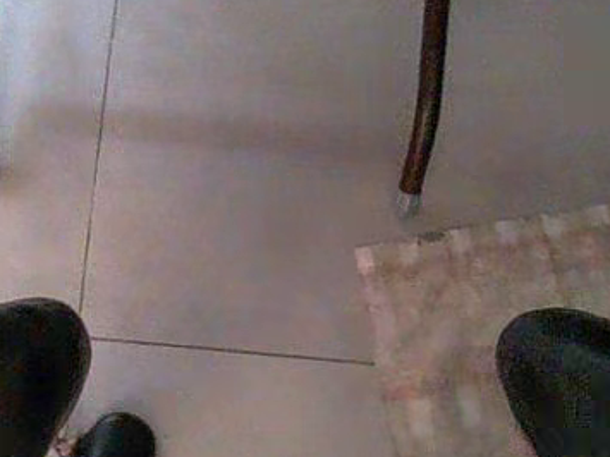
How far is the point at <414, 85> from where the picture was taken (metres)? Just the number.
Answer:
0.695
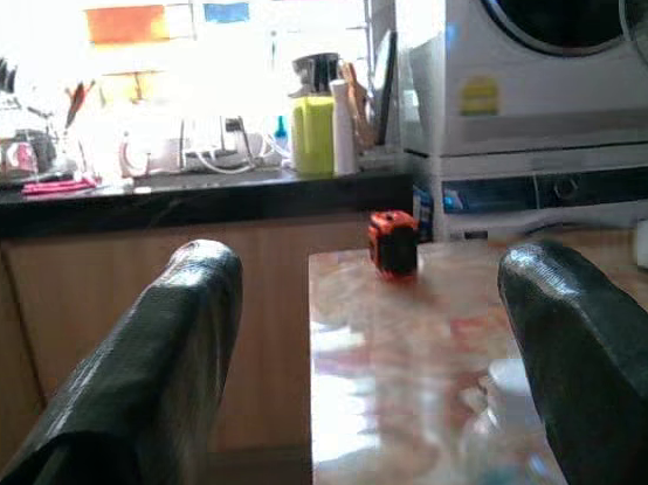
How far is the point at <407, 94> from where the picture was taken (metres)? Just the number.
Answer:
1.130
